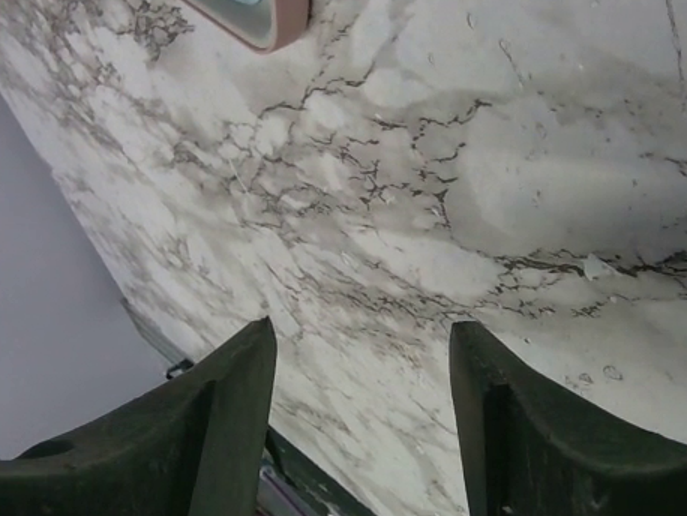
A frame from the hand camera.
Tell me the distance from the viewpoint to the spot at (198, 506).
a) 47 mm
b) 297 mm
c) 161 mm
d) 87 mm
d)

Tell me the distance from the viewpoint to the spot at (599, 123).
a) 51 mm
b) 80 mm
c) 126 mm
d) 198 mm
c)

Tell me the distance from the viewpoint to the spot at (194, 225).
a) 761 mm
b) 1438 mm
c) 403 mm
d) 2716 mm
c)

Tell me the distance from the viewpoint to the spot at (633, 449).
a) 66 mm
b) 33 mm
a)

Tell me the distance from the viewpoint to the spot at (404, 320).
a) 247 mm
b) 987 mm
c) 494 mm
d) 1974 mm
a)

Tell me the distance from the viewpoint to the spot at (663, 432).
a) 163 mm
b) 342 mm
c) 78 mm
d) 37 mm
a)

